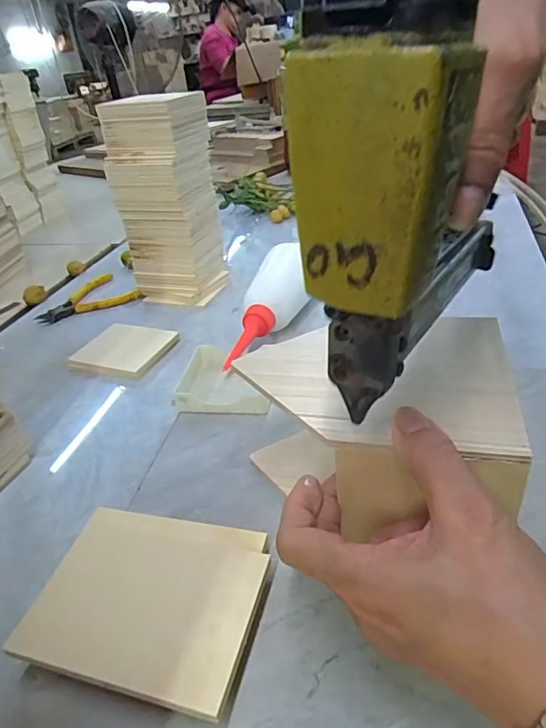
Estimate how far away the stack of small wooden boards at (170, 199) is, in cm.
54.6
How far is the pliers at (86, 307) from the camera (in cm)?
61.7
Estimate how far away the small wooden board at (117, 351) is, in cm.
48.8
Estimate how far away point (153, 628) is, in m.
0.240
